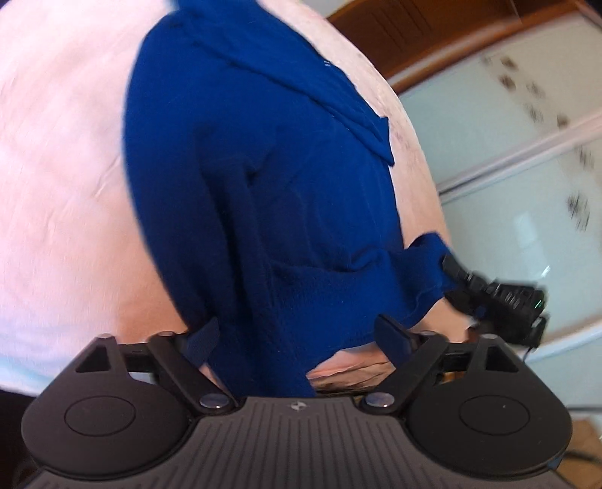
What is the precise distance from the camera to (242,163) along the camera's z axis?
190 millimetres

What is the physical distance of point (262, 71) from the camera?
26.5 cm

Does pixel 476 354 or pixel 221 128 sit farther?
pixel 221 128

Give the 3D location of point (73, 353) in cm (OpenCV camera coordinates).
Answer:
(-9.8, 4.6, 8.7)

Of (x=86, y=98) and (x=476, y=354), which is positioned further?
(x=86, y=98)

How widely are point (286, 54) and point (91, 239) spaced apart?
35.4 cm

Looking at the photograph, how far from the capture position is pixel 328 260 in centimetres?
23.2

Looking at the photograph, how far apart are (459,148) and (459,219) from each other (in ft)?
1.216

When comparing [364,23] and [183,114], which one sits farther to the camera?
[364,23]

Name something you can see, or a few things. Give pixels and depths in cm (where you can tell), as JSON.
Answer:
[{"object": "blue sweater", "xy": [263, 196], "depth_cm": 20.3}, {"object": "pale pink bedspread", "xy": [63, 169], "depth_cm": 10.5}, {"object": "frosted glass sliding door", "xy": [507, 150]}]

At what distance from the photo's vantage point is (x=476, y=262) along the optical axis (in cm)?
88.4

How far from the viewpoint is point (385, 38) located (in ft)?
6.529

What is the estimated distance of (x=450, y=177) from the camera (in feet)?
3.518

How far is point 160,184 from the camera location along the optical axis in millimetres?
145

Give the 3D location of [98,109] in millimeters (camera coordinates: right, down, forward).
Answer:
(-124, -87, 126)

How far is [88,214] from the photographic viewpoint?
0.368ft

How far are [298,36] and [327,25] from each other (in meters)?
0.427

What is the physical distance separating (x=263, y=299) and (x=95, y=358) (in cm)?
10.2
